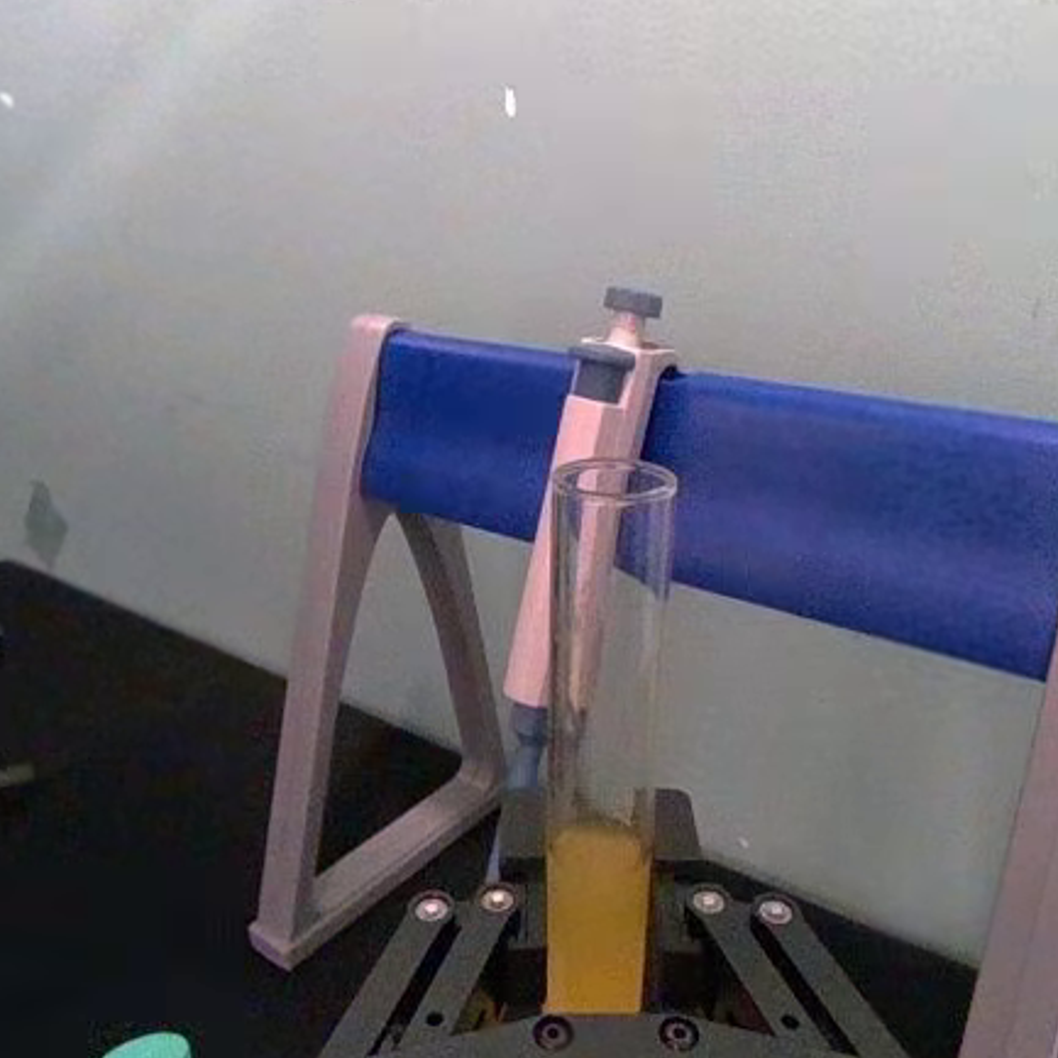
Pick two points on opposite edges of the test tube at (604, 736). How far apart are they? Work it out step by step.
Actual size ≈ 1.4 cm
Edge pixels: (552, 734), (652, 739)
Apparent size = √((652 − 552)² + (739 − 734)²) = 100 px
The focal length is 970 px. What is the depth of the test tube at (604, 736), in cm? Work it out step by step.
Depth = focal length × actual size / apparent size = 970 × 1.4 / 100 = 13.6 cm
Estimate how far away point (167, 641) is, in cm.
70.7
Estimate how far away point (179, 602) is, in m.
0.723
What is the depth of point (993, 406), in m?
0.362
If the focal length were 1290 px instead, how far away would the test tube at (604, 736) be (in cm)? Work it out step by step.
Depth = focal length × actual size / apparent size = 1290 × 1.4 / 100 = 18.1 cm
